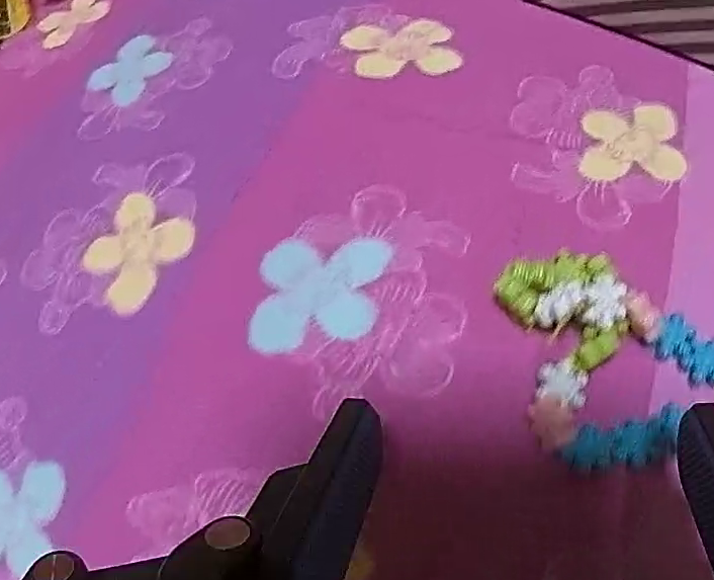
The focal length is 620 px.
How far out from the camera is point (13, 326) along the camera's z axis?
0.177m

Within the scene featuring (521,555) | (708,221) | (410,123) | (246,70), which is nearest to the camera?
(521,555)

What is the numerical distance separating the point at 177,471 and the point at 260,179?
3.53 inches

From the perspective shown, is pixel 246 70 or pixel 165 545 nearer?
pixel 165 545

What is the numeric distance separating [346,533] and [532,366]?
0.069 metres

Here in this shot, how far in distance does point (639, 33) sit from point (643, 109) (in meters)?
0.038

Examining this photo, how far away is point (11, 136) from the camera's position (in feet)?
0.733

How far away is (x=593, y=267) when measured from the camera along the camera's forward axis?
0.149 meters

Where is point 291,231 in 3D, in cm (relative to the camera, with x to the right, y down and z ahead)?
(-1.9, -1.6, 17.8)

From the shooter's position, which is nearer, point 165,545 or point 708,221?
point 165,545

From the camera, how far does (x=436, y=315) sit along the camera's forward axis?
15.8cm

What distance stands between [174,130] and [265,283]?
7.6 centimetres

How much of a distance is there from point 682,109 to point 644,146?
0.082ft

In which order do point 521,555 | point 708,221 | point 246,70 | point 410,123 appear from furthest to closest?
point 246,70, point 410,123, point 708,221, point 521,555

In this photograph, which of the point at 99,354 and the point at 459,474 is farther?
the point at 99,354

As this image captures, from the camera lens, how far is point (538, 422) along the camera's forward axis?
5.49 inches

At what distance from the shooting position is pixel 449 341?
0.506ft

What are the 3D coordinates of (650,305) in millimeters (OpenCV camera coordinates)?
(72, 4, 142)

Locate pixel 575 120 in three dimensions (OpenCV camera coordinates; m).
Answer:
(0.069, -0.055, 0.186)

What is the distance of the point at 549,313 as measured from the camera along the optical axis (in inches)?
5.70

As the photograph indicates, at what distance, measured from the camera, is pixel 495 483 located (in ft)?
0.443

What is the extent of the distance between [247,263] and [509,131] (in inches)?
3.53

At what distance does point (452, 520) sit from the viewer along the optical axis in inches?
5.22
